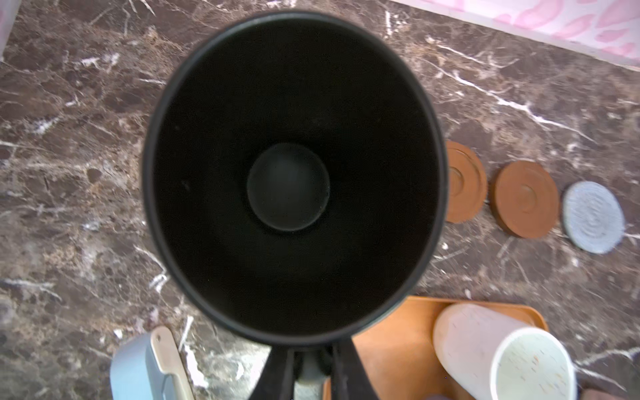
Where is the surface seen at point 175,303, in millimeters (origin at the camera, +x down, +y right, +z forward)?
(114, -159, 262)

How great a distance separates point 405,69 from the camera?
0.222 ft

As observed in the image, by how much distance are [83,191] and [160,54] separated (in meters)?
0.186

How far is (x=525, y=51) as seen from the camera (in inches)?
14.82

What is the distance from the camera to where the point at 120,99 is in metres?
0.282

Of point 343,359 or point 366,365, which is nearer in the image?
point 343,359

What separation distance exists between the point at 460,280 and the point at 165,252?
36.5 cm

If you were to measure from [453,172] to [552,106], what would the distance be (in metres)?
0.225

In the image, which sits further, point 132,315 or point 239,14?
point 239,14

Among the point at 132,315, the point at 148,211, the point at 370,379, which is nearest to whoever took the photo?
the point at 148,211

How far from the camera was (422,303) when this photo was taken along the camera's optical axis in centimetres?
29.8

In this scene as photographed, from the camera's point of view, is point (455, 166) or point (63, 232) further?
point (455, 166)

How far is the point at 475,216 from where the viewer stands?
32.7 centimetres

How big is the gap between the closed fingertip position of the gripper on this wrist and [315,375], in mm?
29

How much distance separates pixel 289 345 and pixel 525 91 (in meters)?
0.510

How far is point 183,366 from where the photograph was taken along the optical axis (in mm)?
255

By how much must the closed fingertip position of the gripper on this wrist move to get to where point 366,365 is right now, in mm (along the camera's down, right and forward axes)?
(142, 69, 185)

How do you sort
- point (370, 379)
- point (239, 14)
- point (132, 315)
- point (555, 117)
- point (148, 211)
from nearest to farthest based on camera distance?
point (148, 211) → point (132, 315) → point (370, 379) → point (239, 14) → point (555, 117)

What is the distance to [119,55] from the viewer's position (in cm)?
28.8

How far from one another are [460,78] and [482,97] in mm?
45

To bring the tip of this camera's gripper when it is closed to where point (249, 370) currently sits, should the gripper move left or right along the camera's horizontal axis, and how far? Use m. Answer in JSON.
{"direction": "left", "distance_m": 0.073}

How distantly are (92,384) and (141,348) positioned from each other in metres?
0.092

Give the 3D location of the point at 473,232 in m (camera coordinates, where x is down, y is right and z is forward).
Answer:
(0.045, 0.234, 0.324)

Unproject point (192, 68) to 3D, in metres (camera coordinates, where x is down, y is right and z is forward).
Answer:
(-0.035, -0.034, 0.065)

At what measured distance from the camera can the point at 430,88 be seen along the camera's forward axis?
0.343 m

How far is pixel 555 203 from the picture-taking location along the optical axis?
0.337m

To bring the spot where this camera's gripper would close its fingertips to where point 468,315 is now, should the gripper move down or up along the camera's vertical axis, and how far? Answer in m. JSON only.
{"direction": "down", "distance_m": 0.072}
